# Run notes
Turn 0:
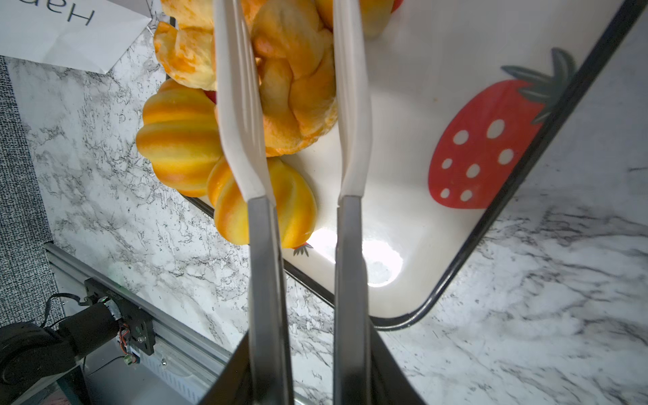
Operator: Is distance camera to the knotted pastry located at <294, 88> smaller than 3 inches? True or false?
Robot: false
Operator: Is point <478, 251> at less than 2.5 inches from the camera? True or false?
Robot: false
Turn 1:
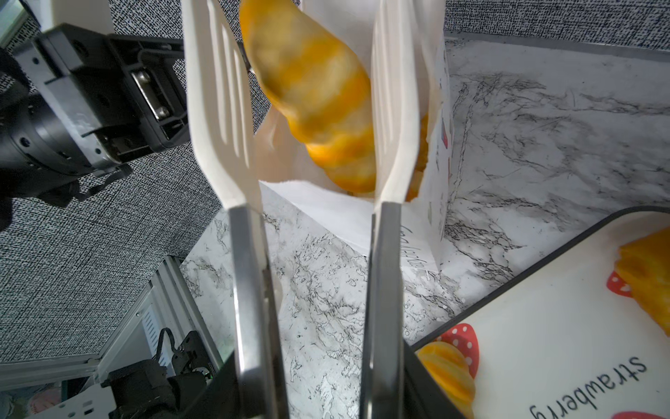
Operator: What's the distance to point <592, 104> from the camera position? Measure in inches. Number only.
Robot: 12
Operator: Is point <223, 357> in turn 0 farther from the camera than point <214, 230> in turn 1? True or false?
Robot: false
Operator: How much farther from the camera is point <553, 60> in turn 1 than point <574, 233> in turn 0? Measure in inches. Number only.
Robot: 9
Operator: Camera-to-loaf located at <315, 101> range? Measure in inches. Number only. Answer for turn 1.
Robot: 4
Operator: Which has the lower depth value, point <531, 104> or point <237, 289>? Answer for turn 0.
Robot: point <531, 104>
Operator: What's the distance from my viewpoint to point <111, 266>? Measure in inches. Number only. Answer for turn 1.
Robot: 21
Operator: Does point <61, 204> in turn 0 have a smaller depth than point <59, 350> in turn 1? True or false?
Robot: true
